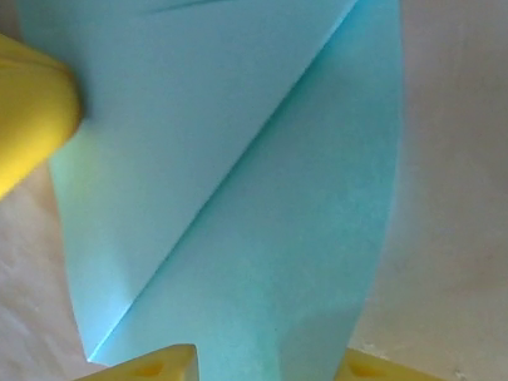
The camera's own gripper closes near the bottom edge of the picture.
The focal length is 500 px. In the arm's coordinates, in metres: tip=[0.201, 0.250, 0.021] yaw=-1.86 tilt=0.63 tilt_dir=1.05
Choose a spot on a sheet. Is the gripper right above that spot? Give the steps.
Sheet: at (267, 253)
Going straight down, the gripper lands at: (293, 335)
Gap right in the image ≈ -0.006 m
Gap up in the image ≈ 0.017 m
Image right, in the arm's axes = (cos(yaw), sin(yaw)) = (cos(-1.86), sin(-1.86)) = (-0.285, -0.958)
Image up, in the arm's axes = (-sin(yaw), cos(yaw)) = (0.958, -0.285)
Move = gap right · image right + gap up · image up = -0.006 · (-0.285, -0.958) + 0.017 · (0.958, -0.285) = (0.018, 0.001) m
Goal = tip + move = (0.201, 0.250) + (0.018, 0.001) = (0.219, 0.251) m
Distance to move = √(0.018² + 0.001²) = 0.018 m
Lined up (within 0.02 m)? 0.018 < 0.02, so yes
